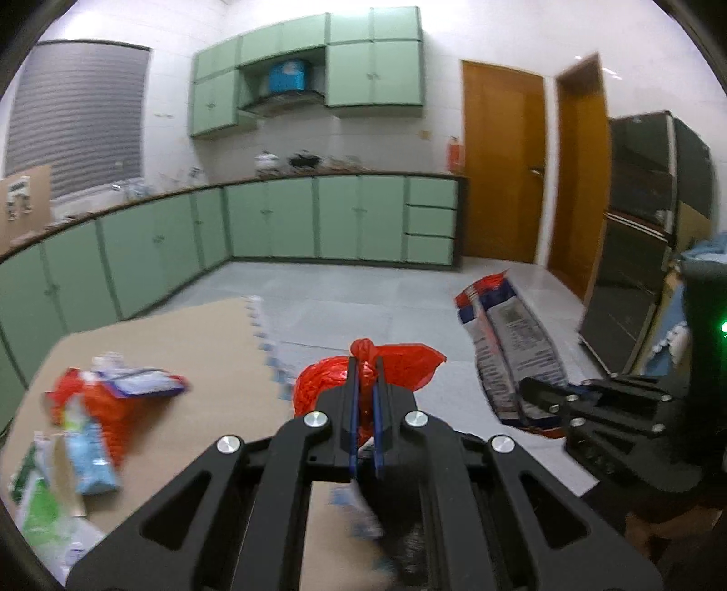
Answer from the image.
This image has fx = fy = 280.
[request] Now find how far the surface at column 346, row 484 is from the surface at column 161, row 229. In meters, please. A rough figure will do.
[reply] 2.1
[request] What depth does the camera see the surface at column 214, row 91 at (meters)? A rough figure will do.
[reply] 1.9
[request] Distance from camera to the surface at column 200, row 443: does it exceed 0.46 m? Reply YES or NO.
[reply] NO
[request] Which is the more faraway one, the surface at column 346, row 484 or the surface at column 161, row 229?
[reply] surface at column 161, row 229
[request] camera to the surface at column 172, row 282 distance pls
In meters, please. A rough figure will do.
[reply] 1.8
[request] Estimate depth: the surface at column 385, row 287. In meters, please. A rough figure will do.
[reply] 2.0
